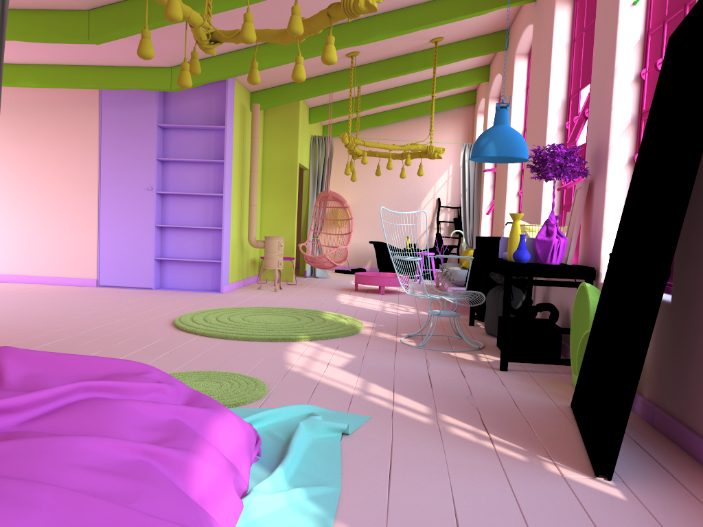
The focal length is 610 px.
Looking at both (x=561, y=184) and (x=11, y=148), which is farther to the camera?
(x=11, y=148)

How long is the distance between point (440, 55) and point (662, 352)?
278 inches

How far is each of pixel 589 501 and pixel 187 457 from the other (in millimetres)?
1561

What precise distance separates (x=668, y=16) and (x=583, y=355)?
7.64 ft

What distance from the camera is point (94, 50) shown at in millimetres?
7026

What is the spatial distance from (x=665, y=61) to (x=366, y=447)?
2687mm

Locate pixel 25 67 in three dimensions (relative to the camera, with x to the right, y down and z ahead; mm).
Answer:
(-4187, -2609, 7825)

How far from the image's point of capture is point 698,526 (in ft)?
7.32

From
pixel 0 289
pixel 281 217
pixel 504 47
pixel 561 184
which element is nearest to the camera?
pixel 561 184

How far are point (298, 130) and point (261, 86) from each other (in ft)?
4.41

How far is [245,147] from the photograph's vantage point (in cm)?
949

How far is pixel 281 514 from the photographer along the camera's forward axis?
218 centimetres

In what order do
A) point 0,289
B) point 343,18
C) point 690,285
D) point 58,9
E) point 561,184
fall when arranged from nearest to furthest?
point 690,285, point 343,18, point 58,9, point 561,184, point 0,289

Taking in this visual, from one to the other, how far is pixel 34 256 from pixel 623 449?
8.38 meters

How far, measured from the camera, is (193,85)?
7.71 m

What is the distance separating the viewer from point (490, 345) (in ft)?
18.4

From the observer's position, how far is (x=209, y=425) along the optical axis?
2383 millimetres

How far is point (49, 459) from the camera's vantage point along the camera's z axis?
64.7 inches

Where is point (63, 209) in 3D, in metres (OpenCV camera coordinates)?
(-4.14, -0.87, 8.74)

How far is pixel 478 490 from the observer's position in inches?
96.7

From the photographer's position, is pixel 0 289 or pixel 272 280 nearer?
pixel 0 289

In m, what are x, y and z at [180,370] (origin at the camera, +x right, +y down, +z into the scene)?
(-1.18, 0.69, 4.18)

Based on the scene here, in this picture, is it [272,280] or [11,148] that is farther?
[272,280]
